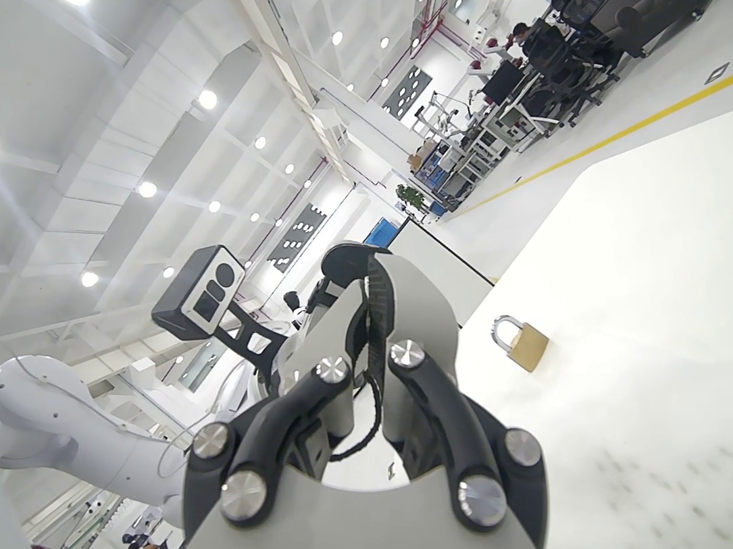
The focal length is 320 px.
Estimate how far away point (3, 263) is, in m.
3.024
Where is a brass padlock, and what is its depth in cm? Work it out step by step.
Location: (528, 344)
Edges: (507, 354), (529, 324)
Apparent span = √((529 - 507)² + (354 - 324)²) = 37 px
Real span ≈ 4.2 cm
Depth = focal length · real span / apparent span = 320 · 4.2 / 37 = 36.3 cm
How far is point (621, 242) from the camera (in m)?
0.346
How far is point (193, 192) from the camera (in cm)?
459.6
